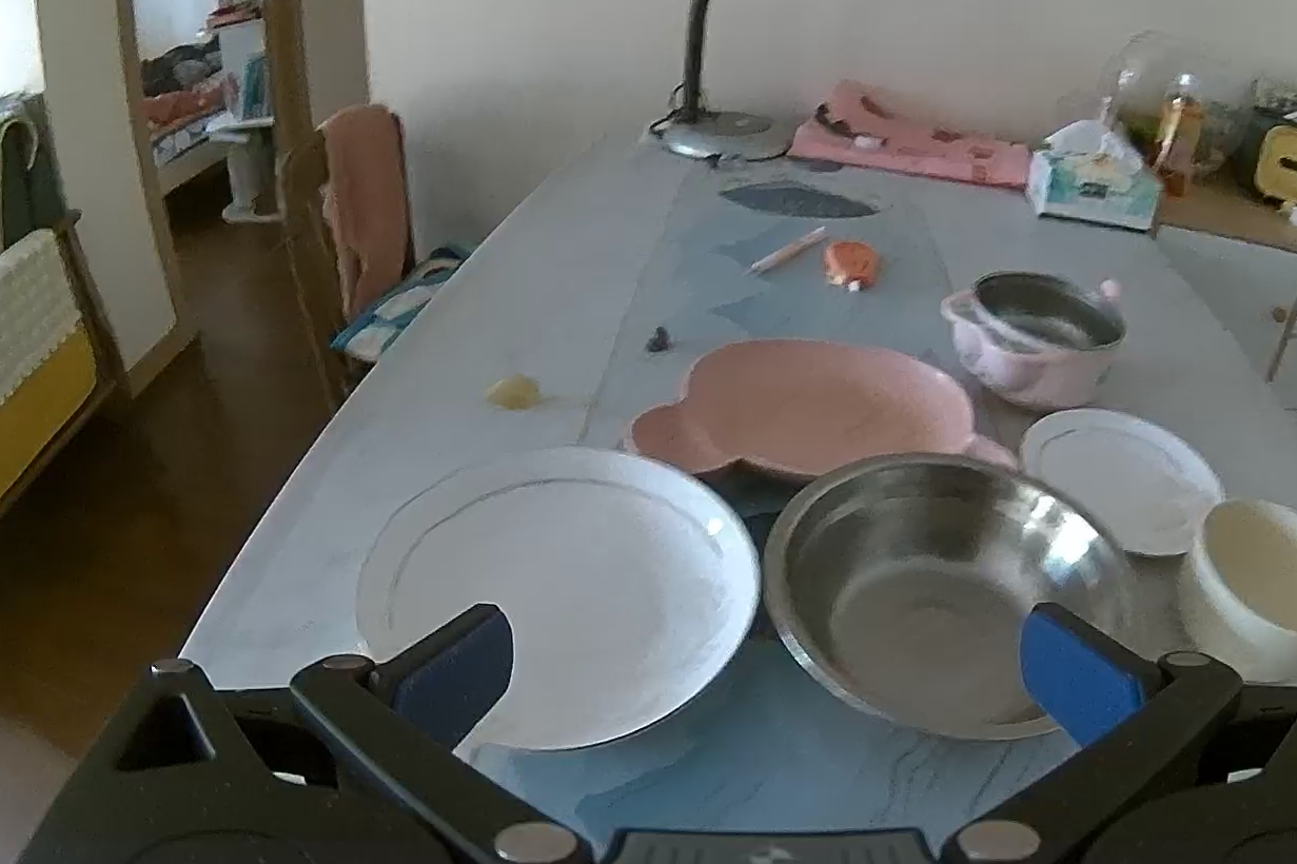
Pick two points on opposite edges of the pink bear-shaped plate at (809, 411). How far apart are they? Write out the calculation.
Physical size ≈ 22.0 cm
Edge pixels: (646, 411), (975, 411)
Apparent size = 975 - 646 = 329 px
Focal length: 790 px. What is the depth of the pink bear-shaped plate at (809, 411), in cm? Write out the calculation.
Distance from the camera = focal length * physical size / apparent size = 790 * 22.0 / 329 = 52.8 cm
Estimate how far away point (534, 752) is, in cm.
32.8
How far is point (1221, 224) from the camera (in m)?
0.975
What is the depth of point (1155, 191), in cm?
90.0
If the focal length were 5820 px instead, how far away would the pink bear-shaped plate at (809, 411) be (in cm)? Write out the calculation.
Distance from the camera = focal length * physical size / apparent size = 5820 * 22.0 / 329 = 389.2 cm
